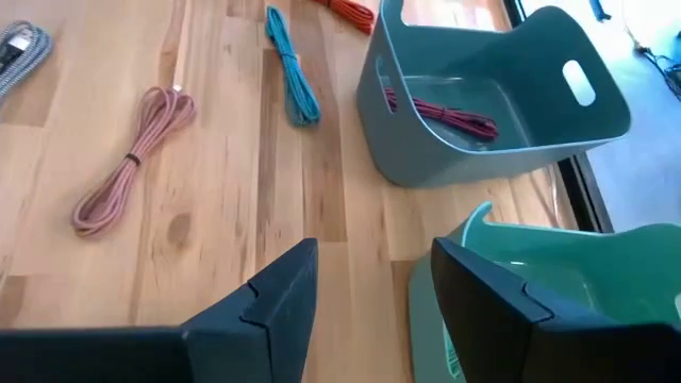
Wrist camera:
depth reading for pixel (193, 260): 0.292 m
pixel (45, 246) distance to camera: 0.263 m
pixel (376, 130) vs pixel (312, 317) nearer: Pixel (312, 317)
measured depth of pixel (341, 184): 0.363 m
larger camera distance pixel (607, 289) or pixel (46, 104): Pixel (607, 289)
